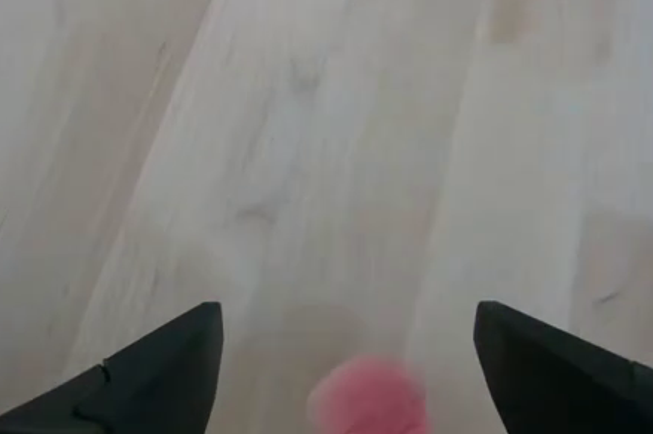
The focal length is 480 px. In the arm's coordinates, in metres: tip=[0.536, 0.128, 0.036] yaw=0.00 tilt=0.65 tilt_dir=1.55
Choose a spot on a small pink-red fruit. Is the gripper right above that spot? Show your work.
Small pink-red fruit: pixel (369, 416)
Spot straight below the gripper: (343, 342)
Gap right in the image ≈ 0.004 m
Gap up in the image ≈ -0.020 m
Image right, in the arm's axes = (cos(yaw), sin(yaw)) = (cos(0.00), sin(0.00)) = (1.000, 0.000)
Image up, in the arm's axes = (-sin(yaw), cos(yaw)) = (0.000, 1.000)
Move = gap right * image right + gap up * image up = 0.004 * (1.000, 0.000) + (-0.020) * (0.000, 1.000) = (0.004, -0.020) m
Target = tip + move = (0.536, 0.128) + (0.004, -0.020) = (0.540, 0.108) m
Length of the move = sqrt(0.004^2 + (-0.020)^2) = 0.02040 m
Lined up (within 0.02 m)? 0.02040 >= 0.02, so no
